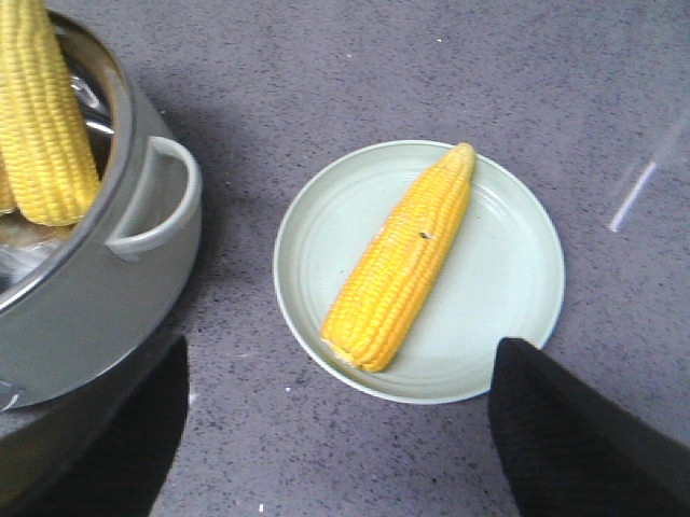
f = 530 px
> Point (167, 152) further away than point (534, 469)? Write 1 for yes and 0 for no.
1
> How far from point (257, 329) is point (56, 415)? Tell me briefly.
About 11.8 in.
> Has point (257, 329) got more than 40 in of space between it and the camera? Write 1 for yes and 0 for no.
0
